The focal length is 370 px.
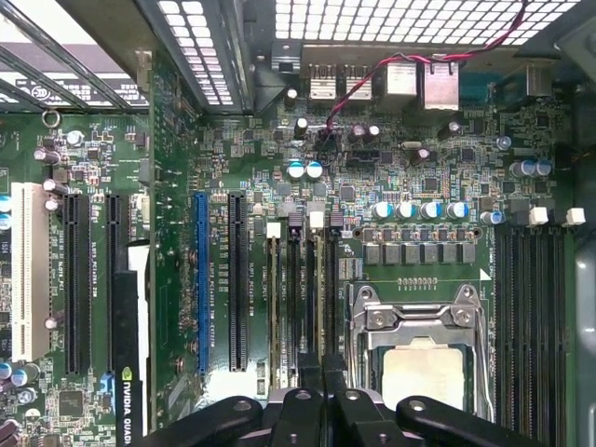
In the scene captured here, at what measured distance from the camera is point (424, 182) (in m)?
0.20

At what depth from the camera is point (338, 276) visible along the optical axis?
194 millimetres

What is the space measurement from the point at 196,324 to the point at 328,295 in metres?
0.07

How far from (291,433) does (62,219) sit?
0.550 ft

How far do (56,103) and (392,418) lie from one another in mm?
199

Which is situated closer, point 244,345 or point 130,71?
point 130,71

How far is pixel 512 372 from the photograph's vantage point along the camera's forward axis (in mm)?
200

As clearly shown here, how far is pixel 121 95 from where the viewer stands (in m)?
0.17

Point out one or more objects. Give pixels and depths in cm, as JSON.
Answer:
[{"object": "silver processor socket", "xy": [424, 368], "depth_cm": 19.2}]

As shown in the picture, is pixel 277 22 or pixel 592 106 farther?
pixel 592 106

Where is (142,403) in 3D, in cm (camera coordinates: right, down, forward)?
(-5.2, 5.9, 12.3)

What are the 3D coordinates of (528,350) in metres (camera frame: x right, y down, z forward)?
(0.127, 0.066, 0.199)

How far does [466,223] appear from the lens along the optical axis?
20.1 centimetres

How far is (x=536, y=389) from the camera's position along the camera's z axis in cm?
20.0

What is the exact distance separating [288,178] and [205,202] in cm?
4.5

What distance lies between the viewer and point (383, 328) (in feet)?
0.64

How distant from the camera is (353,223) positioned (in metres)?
0.20

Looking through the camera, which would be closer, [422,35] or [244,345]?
[422,35]
